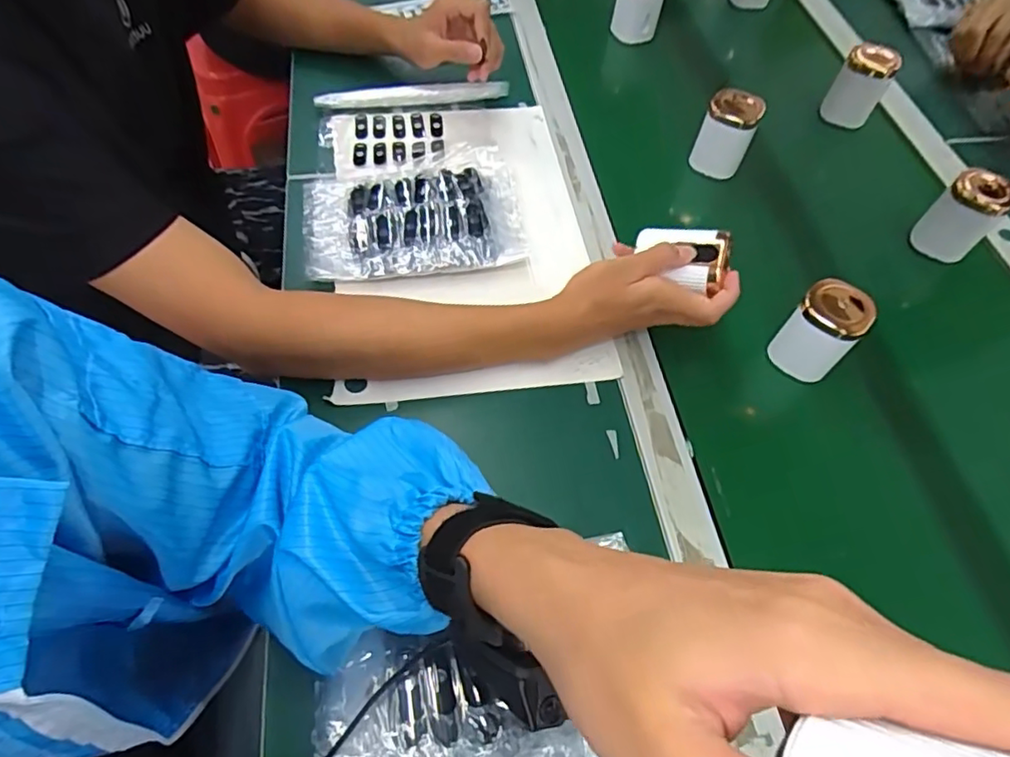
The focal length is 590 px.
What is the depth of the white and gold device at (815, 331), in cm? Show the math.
Opposite edges: (855, 286), (789, 377)
Physical size: about 9.9 cm
Size in the image = sqrt((855 - 789)^2 + (377 - 286)^2) = 112 px
Distance = focal length * physical size / size in the image = 590 * 9.9 / 112 = 52.2 cm
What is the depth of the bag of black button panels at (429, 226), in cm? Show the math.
Opposite edges: (302, 237), (518, 200)
Physical size: about 22.1 cm
Size in the image = sqrt((518 - 302)^2 + (237 - 200)^2) = 219 px
Distance = focal length * physical size / size in the image = 590 * 22.1 / 219 = 59.5 cm
